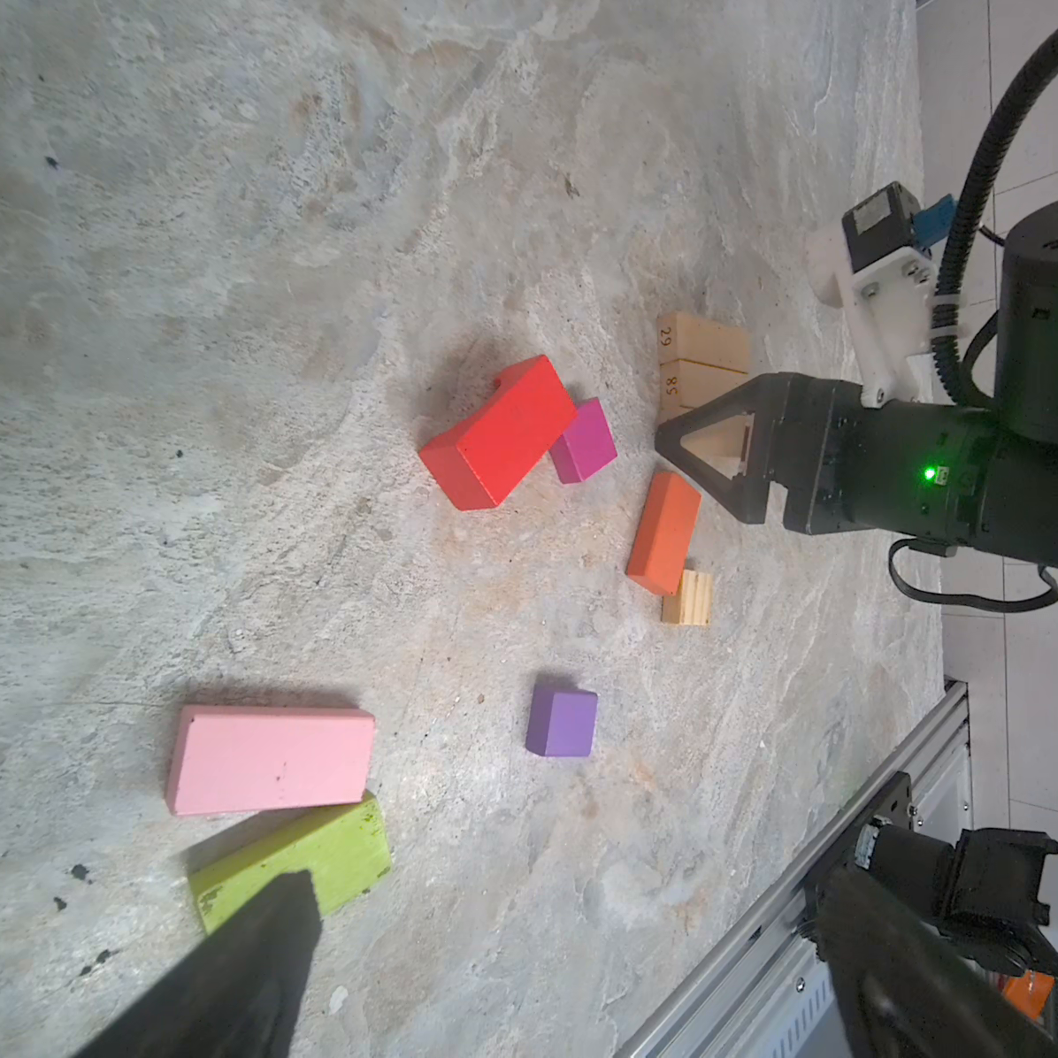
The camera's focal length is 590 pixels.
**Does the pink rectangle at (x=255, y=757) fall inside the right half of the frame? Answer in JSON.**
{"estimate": "no"}

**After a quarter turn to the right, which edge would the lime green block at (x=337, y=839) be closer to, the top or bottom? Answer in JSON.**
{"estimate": "top"}

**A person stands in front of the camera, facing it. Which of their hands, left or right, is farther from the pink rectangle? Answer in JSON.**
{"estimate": "left"}

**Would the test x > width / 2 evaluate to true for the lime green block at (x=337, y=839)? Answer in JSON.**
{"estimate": "no"}

